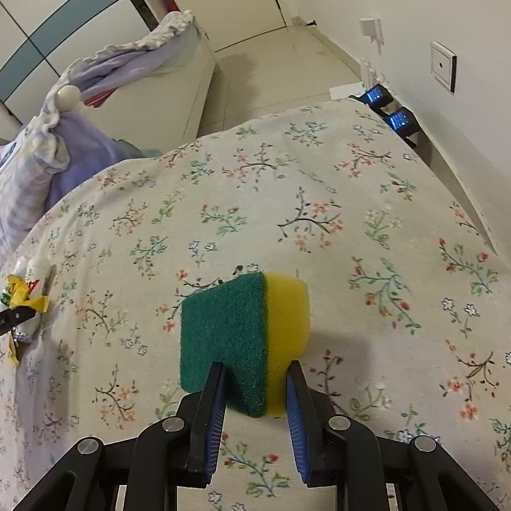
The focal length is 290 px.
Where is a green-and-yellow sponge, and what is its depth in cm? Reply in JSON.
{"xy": [250, 324], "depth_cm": 11.5}
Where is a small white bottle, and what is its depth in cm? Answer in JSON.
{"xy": [39, 267], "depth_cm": 29.3}
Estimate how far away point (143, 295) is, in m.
0.240
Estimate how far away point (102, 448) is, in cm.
6.3
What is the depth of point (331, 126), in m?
0.252
